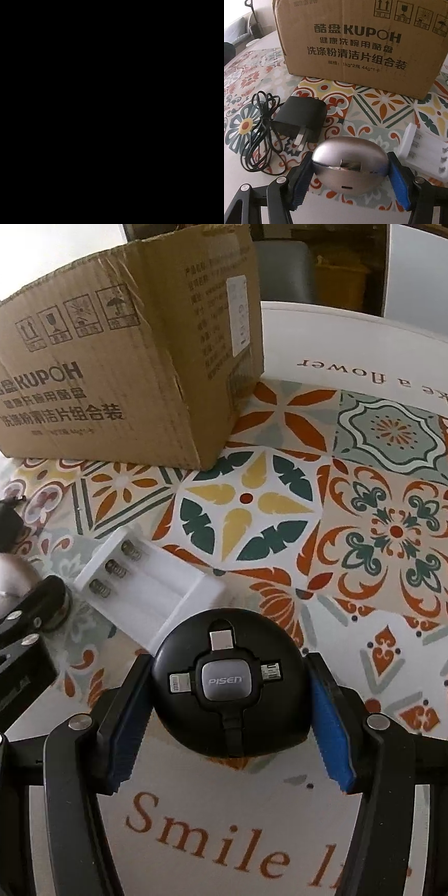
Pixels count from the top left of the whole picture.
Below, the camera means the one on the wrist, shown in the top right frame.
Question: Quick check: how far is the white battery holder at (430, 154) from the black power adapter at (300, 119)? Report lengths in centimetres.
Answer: About 14.3 centimetres.

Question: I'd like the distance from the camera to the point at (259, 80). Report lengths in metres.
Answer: Roughly 0.238 metres.

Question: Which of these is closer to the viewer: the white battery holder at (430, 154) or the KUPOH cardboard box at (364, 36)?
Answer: The white battery holder, it seems.

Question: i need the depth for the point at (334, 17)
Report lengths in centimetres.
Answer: 12.8 centimetres or so.

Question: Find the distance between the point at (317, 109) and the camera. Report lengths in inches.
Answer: Somewhere near 5.6 inches.

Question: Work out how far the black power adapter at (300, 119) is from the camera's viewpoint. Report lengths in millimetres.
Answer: Somewhere near 133 millimetres.

